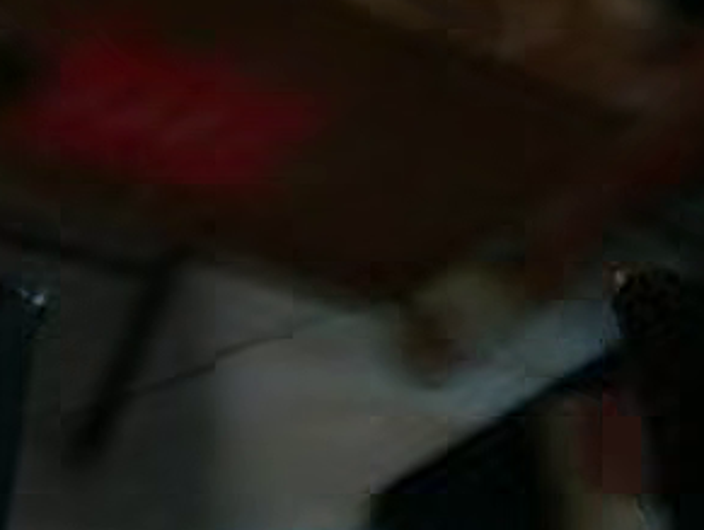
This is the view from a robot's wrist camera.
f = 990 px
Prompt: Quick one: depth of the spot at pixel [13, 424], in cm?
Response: ~9.9cm.

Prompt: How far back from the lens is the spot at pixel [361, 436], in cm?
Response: ~101.6cm.

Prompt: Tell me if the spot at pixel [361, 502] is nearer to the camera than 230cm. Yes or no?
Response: Yes.

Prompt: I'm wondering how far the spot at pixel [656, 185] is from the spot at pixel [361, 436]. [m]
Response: ~0.399m.

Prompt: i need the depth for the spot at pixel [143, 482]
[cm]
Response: ~82.7cm.

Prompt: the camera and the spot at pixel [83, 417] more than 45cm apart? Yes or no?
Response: Yes.

